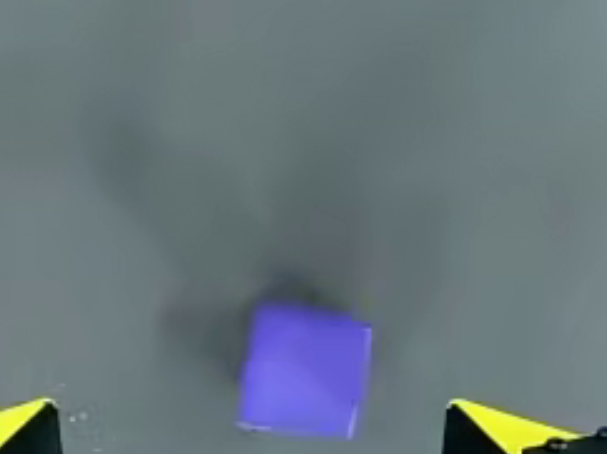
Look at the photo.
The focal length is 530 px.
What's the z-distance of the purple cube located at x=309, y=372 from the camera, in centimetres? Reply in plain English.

The purple cube located at x=309, y=372 is at a depth of 12.7 centimetres.

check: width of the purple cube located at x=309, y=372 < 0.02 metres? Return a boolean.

False

